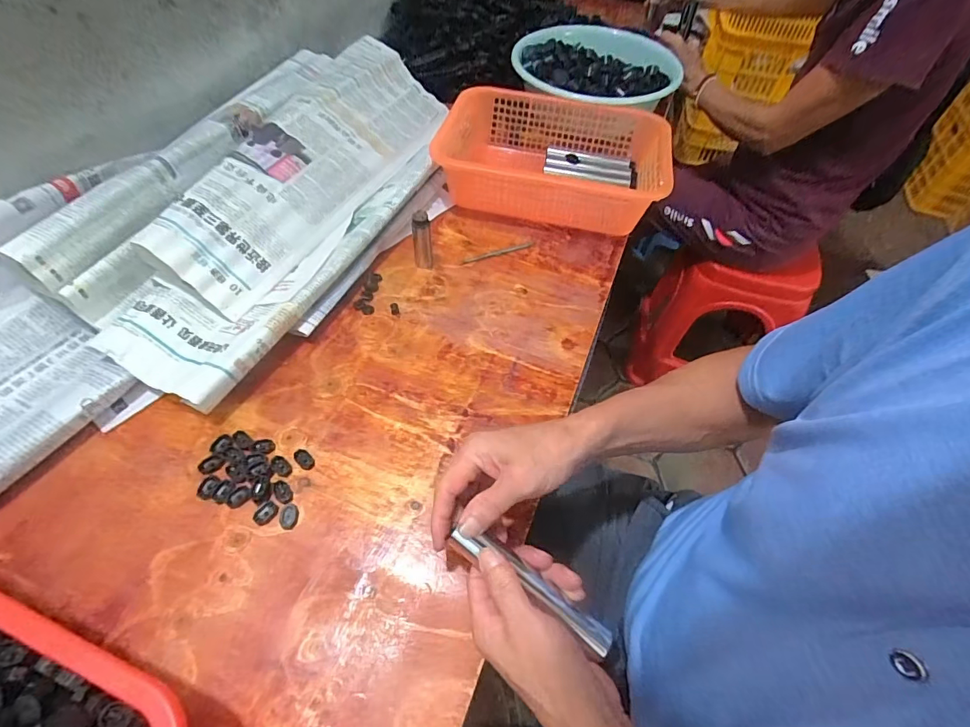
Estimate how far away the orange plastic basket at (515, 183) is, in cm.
71.6
